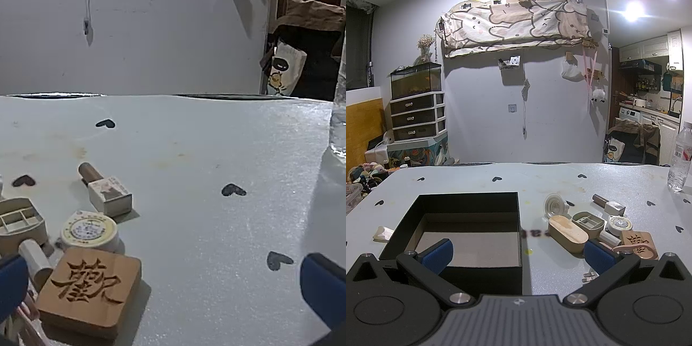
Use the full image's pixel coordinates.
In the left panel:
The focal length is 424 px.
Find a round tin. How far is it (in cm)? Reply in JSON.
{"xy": [89, 231], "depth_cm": 36.3}
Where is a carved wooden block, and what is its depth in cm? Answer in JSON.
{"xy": [90, 284], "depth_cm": 30.5}
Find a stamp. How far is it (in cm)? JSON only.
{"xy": [104, 190], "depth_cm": 41.5}
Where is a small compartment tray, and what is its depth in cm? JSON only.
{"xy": [16, 221], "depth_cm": 38.2}
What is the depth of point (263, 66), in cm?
137.0
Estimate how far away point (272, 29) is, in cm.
132.2
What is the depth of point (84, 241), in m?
0.352
